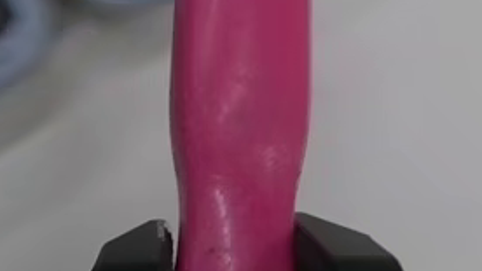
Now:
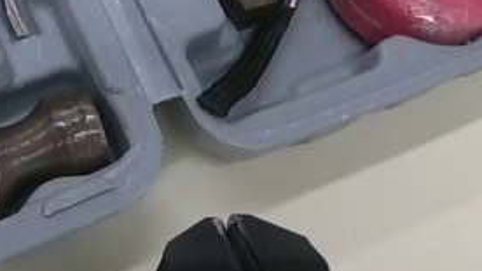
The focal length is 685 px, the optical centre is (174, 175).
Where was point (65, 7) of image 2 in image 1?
out of view
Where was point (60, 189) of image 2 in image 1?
out of view
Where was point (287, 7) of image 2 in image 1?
out of view
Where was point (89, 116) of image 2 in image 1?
out of view
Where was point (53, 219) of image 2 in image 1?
out of view
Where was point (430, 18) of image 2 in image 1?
out of view
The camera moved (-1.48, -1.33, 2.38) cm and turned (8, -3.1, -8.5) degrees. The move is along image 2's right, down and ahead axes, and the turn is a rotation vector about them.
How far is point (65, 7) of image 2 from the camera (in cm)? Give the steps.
Match in image 1: out of view, so can't triangulate
Depth by eye ≈ 15.6 cm
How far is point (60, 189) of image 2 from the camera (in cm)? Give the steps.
Match in image 1: out of view, so can't triangulate
Depth by eye ≈ 14.1 cm
